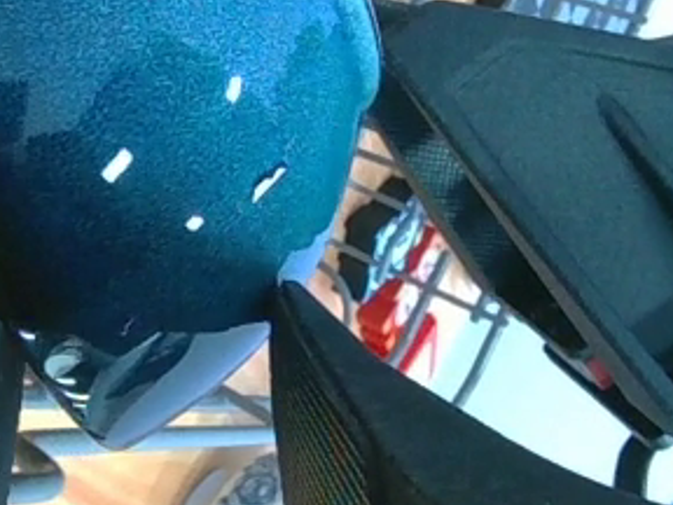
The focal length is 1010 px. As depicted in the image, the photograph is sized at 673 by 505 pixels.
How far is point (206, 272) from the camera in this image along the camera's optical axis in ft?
0.423

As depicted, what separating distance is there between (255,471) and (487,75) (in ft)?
1.135

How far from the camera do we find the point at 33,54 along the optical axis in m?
0.108

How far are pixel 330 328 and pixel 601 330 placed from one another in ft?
0.210

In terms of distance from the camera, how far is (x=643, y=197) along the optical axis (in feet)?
0.575

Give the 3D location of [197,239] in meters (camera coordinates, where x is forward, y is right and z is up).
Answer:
(0.125, -0.018, 0.002)

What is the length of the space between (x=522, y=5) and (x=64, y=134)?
1.629 feet

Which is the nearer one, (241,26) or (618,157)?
(241,26)

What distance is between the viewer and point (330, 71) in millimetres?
132

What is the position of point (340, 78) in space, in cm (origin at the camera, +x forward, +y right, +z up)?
(13.5, 0.0, 2.3)

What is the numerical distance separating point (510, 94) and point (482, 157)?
0.011m

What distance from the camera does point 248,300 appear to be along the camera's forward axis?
13.7 cm

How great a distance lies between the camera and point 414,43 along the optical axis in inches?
6.43

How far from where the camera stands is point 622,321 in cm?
17.3

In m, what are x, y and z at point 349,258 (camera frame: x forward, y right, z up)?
(0.536, 0.004, -0.002)

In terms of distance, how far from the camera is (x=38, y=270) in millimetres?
118

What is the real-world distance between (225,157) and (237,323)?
0.027 metres

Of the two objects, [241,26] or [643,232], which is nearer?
[241,26]

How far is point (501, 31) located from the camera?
16.5 centimetres

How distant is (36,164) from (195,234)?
0.022 m
